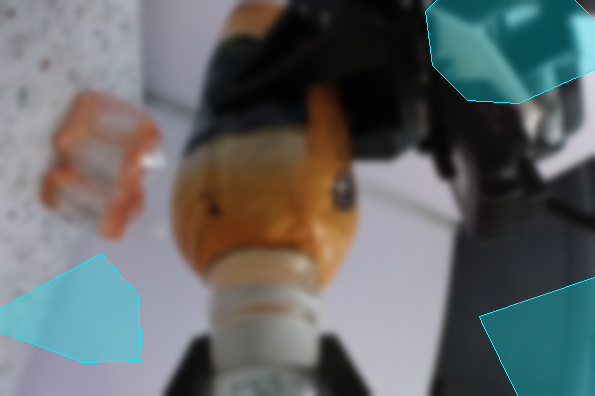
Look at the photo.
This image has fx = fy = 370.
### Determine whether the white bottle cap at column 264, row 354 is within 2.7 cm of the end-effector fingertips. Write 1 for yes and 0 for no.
1

